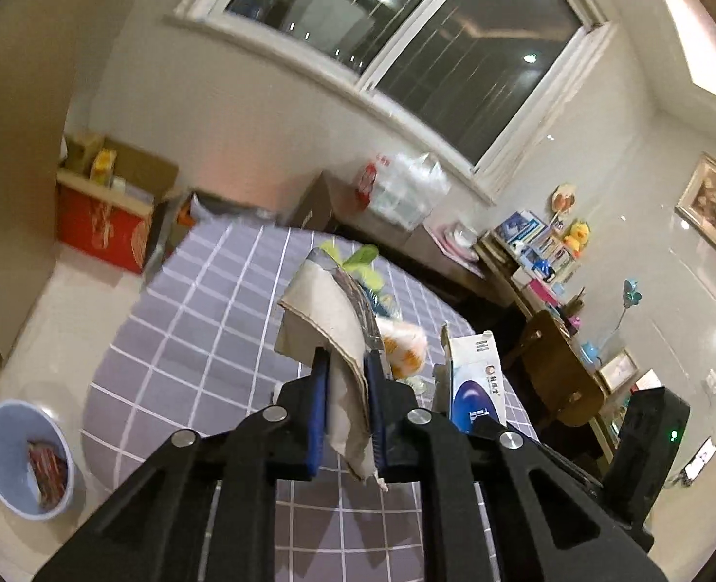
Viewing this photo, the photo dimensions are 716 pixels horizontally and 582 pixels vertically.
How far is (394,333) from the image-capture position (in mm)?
290

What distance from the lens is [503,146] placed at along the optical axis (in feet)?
3.953

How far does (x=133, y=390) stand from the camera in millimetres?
144

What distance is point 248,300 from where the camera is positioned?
10.83 inches

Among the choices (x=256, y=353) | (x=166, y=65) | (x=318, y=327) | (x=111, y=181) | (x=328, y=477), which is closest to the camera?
(x=318, y=327)

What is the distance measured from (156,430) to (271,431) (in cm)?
13.4

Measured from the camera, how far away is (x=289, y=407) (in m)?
0.078

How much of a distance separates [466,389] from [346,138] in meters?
1.040

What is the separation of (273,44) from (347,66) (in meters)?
0.312

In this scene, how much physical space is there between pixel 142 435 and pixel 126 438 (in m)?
0.012

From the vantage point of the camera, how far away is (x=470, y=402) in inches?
7.53

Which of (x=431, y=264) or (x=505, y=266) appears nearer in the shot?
(x=431, y=264)

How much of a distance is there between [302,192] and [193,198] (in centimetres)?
43.0

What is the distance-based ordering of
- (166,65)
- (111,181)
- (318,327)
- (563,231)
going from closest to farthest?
(318,327) → (166,65) → (111,181) → (563,231)

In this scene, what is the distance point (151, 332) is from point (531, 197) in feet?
5.441

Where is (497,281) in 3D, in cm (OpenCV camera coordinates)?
(64.6, -4.0, 128.4)

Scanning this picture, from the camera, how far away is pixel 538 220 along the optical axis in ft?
4.264

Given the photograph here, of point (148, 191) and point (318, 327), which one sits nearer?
point (318, 327)

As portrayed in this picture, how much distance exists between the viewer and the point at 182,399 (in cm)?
16.6

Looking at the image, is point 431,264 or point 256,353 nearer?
point 256,353

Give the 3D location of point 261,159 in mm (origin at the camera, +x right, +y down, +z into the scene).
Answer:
(-355, -486, 992)

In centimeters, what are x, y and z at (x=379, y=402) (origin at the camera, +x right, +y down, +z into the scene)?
(0.6, 3.0, 7.7)

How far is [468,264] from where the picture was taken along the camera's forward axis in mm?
1259
